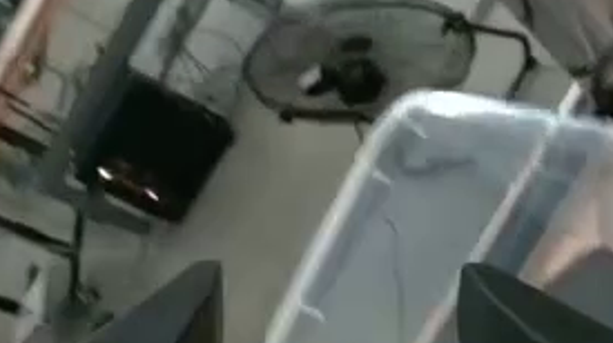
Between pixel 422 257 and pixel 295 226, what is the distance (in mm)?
1905

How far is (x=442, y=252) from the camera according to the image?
0.48m

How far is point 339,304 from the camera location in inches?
17.22

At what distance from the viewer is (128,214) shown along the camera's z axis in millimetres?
3071

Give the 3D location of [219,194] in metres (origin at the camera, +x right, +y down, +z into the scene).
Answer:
(-0.351, 0.094, 2.883)

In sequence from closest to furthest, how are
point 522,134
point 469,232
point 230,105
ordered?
1. point 522,134
2. point 469,232
3. point 230,105

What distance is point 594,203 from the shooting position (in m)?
0.49

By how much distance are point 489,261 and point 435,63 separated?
1.23 metres

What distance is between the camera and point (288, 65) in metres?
1.68

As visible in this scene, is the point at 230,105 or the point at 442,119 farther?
the point at 230,105

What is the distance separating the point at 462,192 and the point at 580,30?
0.14 m

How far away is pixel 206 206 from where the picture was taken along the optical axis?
2.93m

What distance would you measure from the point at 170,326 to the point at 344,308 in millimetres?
369

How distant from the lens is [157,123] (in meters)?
2.74

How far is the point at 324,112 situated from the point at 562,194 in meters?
1.26

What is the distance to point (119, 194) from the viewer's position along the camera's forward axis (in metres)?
2.79

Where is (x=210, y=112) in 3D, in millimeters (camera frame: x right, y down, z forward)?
(-386, -235, 2872)

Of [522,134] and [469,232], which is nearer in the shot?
[522,134]

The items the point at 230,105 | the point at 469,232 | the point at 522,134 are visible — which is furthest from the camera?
the point at 230,105

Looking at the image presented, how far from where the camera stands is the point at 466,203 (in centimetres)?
47.3

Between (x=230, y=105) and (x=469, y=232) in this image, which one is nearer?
(x=469, y=232)

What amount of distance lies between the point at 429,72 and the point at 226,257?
1225 millimetres

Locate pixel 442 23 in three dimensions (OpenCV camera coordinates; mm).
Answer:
(297, -326, 1612)
